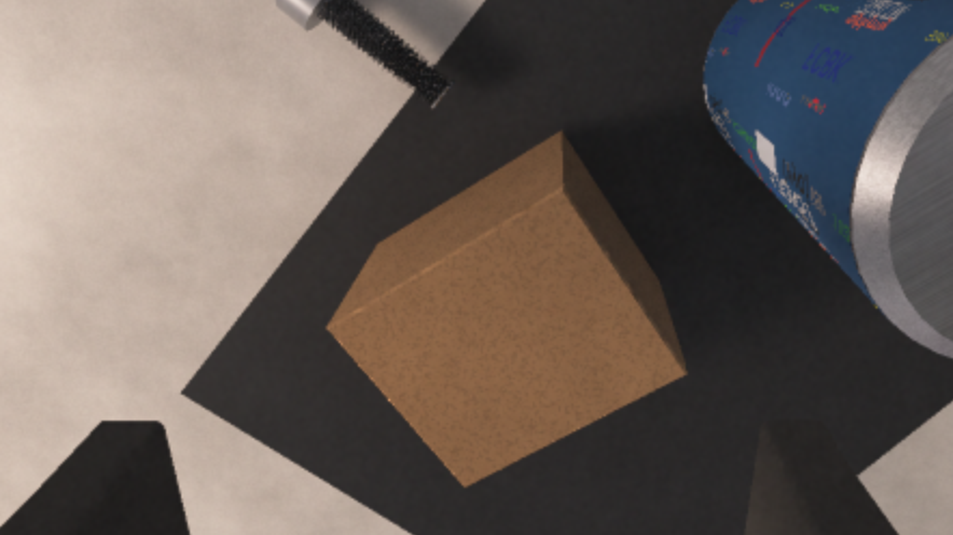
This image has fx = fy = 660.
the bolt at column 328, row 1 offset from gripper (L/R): Left 0.05 meters.
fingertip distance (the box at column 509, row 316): 0.09 meters.
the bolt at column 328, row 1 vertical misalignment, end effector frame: Up 0.06 meters.
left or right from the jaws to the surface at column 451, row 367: Left.
